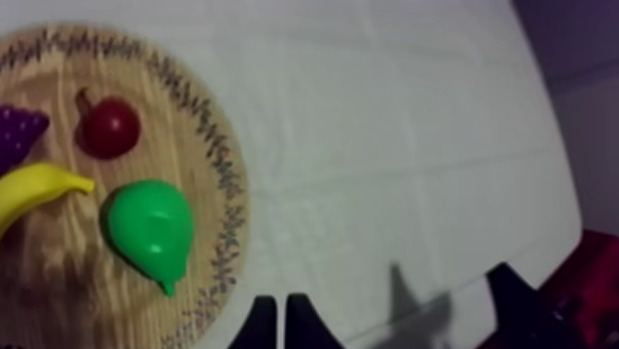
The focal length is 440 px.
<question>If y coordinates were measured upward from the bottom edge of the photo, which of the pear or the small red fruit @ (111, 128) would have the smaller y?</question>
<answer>the pear</answer>
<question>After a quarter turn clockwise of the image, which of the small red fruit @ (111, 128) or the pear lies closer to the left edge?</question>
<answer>the pear</answer>
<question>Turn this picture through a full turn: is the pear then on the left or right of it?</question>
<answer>left</answer>
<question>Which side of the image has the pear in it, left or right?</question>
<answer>left</answer>
